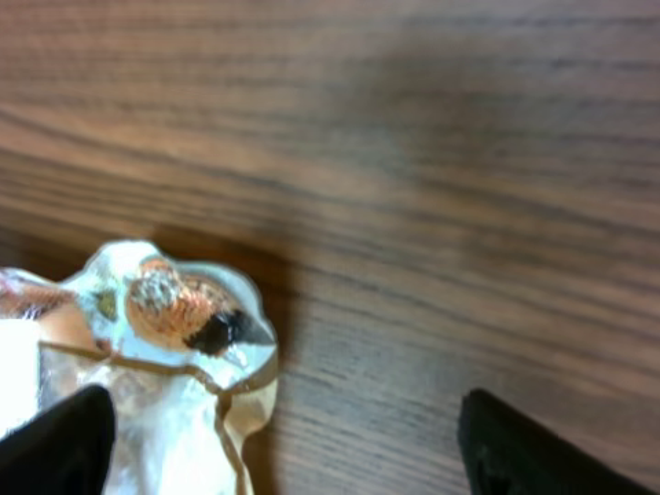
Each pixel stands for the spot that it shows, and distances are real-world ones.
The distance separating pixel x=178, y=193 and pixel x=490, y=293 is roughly 100 mm.
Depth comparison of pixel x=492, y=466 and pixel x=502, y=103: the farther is pixel x=502, y=103.
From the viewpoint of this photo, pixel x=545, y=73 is 112 mm away.
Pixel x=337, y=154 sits 128 mm from the camera.
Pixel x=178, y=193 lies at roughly 142 mm from the camera.
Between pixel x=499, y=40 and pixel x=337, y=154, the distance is 49 mm.
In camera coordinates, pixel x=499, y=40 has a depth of 112 mm.
